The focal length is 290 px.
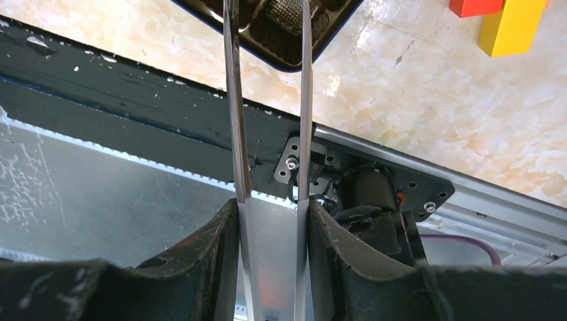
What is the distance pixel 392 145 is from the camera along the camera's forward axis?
30.7 centimetres

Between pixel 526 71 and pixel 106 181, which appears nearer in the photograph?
pixel 526 71

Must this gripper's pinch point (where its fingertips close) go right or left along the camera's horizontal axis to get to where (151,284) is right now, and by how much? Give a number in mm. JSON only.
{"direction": "left", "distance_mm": 16}

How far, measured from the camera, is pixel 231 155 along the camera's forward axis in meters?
0.335

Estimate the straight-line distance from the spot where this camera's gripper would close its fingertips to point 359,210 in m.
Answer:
0.129

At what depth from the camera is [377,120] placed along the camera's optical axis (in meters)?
0.289

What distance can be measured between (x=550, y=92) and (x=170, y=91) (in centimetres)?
35.0

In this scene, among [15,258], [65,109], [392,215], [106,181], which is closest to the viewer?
[392,215]

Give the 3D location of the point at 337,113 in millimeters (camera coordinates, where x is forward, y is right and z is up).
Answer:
(288, 54, 49)

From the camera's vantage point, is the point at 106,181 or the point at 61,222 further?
the point at 61,222

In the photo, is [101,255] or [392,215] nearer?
[392,215]

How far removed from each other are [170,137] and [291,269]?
305 millimetres

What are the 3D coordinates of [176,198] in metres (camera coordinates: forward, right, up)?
(0.394, -0.146, -0.050)

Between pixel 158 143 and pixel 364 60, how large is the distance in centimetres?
23.7

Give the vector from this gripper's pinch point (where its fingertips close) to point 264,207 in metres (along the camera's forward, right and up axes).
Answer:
(0.239, -0.022, -0.040)

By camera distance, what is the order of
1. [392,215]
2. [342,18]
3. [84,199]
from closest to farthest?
[342,18], [392,215], [84,199]

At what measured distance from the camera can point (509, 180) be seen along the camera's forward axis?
0.323m

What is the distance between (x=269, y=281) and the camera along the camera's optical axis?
52.9cm

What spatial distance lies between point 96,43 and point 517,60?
0.368 metres

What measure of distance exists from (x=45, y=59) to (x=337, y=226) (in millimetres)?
328

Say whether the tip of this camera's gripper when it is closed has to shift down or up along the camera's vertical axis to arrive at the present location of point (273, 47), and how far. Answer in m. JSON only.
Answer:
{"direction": "up", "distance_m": 0.103}

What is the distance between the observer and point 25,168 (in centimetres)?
38.0

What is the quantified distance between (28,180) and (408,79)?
1.624 feet

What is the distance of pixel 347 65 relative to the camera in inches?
9.99

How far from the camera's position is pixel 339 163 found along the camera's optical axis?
1.040 ft

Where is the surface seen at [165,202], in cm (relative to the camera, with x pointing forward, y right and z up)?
(40.0, -16.4, -5.5)

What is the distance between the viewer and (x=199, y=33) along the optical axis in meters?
0.248
